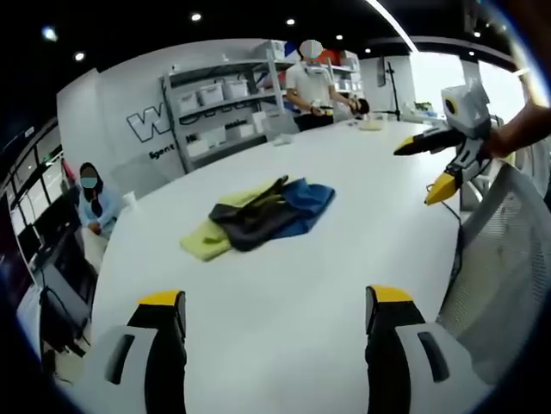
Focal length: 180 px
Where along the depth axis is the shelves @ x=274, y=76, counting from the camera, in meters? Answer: 2.15 m.
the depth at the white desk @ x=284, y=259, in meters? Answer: 0.28 m.
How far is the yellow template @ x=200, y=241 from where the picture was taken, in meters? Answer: 0.35 m.
